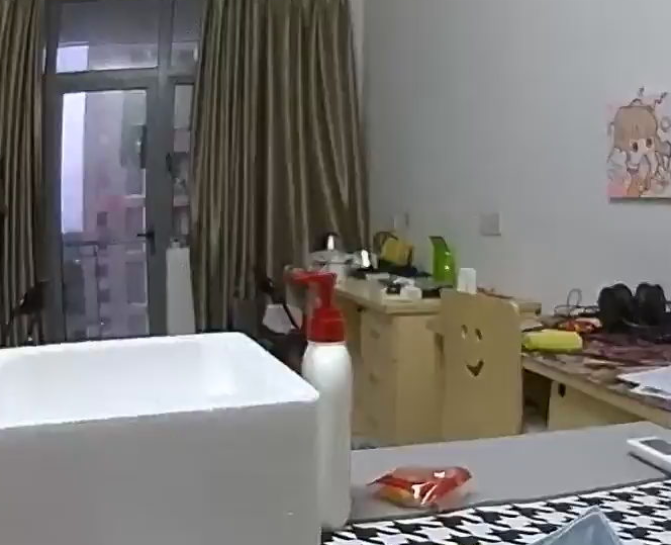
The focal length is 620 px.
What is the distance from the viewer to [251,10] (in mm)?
3864

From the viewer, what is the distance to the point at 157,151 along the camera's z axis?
156.13 inches

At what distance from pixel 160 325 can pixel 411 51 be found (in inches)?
91.03

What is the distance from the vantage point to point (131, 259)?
155.70 inches

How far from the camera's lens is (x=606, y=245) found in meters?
1.783

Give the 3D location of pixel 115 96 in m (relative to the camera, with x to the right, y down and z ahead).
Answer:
(-1.450, -1.215, 3.881)

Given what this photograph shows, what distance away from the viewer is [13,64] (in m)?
3.479

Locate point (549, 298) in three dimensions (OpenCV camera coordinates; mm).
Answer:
(747, 77, 2098)

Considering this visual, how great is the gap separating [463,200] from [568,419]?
69.85 inches

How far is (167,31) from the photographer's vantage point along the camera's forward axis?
392.7cm

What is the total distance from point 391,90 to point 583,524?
11.442 ft

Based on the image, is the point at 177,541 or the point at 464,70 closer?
the point at 177,541

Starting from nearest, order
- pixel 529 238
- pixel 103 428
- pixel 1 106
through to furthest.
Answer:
pixel 103 428
pixel 529 238
pixel 1 106

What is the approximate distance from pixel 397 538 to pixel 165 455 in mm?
270

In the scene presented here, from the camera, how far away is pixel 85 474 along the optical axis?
0.746ft

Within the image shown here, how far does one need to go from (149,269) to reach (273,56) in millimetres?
1614

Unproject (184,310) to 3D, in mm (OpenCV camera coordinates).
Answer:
(-989, 236, 4005)

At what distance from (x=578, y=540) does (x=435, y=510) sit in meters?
0.148

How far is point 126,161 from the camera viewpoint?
392.3 centimetres

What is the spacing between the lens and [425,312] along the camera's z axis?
1.978 metres

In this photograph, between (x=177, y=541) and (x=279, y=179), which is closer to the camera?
(x=177, y=541)

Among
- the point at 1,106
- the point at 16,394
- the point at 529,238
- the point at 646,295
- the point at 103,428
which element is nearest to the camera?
the point at 103,428
